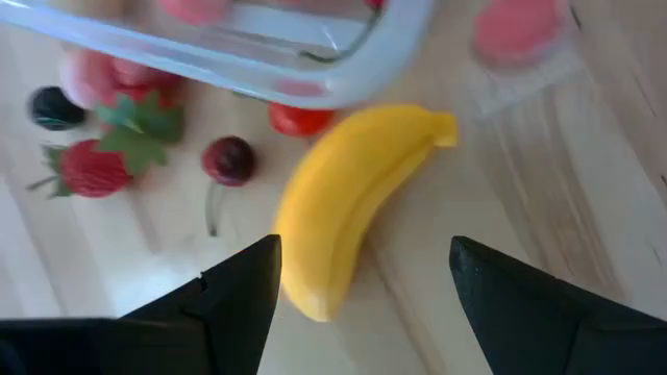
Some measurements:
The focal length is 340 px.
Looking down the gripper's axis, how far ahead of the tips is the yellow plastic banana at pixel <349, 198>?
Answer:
The yellow plastic banana at pixel <349, 198> is 0.011 metres ahead.
